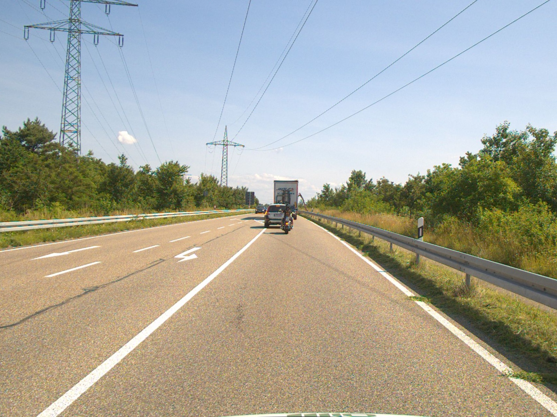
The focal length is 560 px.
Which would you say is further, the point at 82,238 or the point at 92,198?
the point at 92,198

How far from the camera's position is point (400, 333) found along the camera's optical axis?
22.1 feet

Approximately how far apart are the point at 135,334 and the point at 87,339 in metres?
0.54

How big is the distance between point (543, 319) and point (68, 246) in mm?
16332

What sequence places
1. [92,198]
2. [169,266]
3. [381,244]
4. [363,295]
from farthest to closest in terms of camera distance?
[92,198] → [381,244] → [169,266] → [363,295]

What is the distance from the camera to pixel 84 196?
1721 inches

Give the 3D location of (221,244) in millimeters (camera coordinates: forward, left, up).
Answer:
(21486, 2140, -1291)

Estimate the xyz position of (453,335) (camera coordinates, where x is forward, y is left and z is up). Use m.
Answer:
(6.60, -2.08, -1.44)

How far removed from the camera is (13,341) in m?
6.27

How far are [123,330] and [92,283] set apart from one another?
436 centimetres

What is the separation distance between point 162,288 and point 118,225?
21432 millimetres

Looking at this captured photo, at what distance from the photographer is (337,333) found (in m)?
6.80

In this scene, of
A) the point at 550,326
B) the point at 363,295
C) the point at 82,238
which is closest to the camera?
the point at 550,326

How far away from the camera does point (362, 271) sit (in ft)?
42.8

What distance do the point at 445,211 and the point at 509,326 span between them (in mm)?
22820

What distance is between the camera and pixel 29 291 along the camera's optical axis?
31.9ft

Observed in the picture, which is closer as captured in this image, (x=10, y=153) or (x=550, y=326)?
(x=550, y=326)

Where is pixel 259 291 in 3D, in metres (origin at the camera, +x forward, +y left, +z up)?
(9.93, 0.33, -1.40)

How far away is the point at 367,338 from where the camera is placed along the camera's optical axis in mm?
6513

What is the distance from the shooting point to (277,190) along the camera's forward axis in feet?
196

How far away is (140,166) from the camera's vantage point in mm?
60289

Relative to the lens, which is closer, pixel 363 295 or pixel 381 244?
pixel 363 295

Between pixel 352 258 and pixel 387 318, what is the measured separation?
8692 mm
